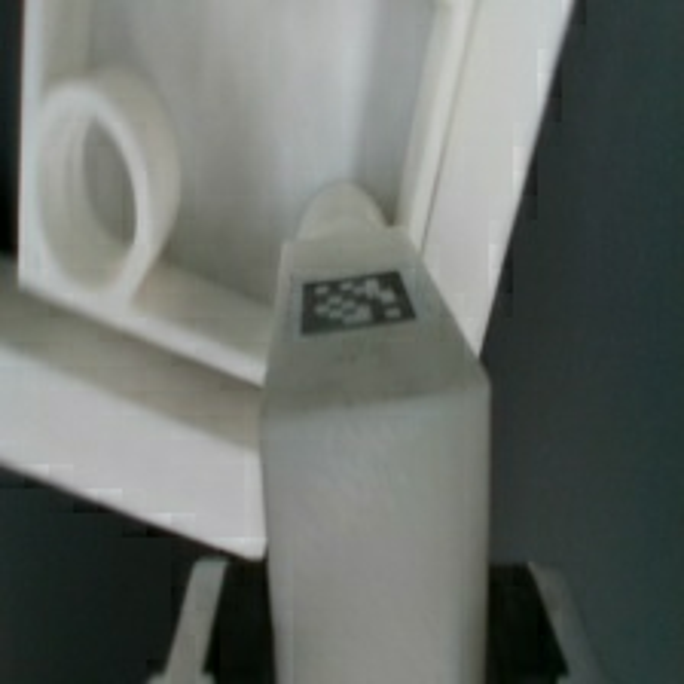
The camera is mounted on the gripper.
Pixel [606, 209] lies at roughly 6 inches from the camera.
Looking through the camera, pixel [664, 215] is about 6 inches away.
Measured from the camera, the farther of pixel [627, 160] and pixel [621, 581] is pixel [621, 581].
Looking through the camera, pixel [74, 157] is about 5 inches away.
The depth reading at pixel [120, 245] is 6 inches.
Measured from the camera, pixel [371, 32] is 6 inches away.
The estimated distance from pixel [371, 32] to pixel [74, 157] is 3 inches.
